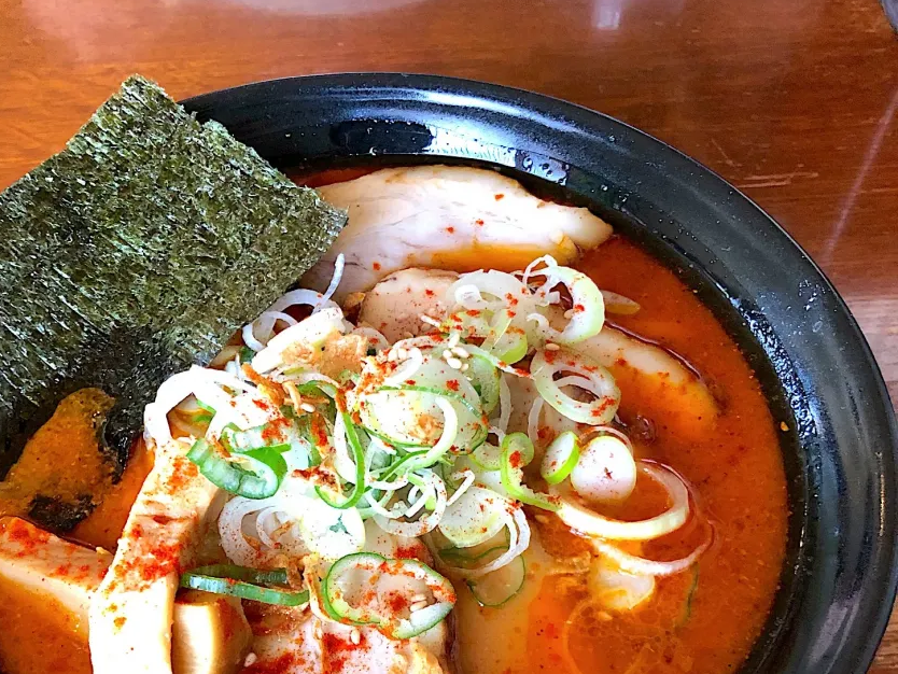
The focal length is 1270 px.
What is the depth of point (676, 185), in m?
0.29
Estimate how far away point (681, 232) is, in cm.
29.9
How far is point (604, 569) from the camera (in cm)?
27.3
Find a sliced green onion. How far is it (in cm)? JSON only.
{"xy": [379, 609], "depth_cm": 25.9}
